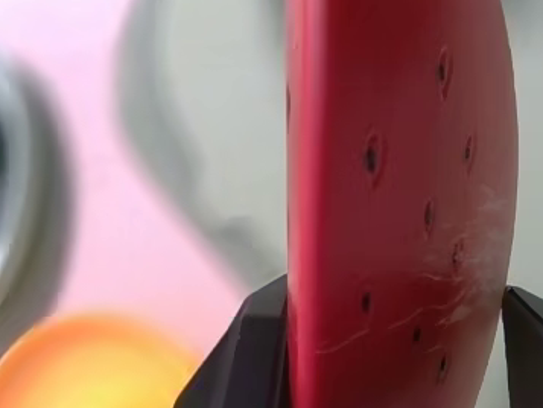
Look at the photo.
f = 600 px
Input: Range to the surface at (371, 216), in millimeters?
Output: 79 mm
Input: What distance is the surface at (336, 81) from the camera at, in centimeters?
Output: 7.0 cm
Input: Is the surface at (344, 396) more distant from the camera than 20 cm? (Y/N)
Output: N
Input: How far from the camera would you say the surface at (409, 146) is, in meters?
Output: 0.082 m
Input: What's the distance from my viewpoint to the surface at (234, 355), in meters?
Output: 0.092 m
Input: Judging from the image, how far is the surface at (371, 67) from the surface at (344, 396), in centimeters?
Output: 4.4 cm
